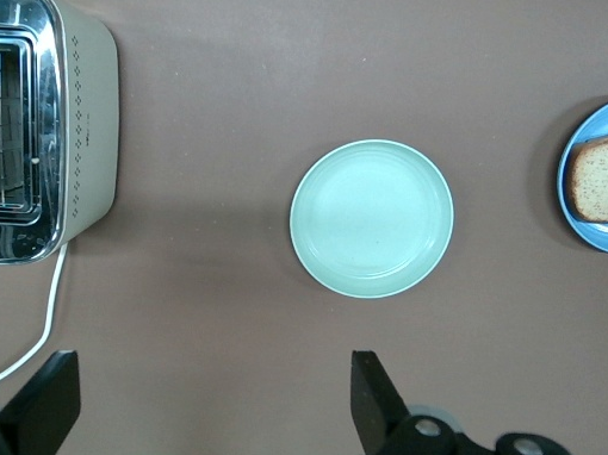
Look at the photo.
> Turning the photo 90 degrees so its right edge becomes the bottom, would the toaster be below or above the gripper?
Above
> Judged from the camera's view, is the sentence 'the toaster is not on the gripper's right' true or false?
True
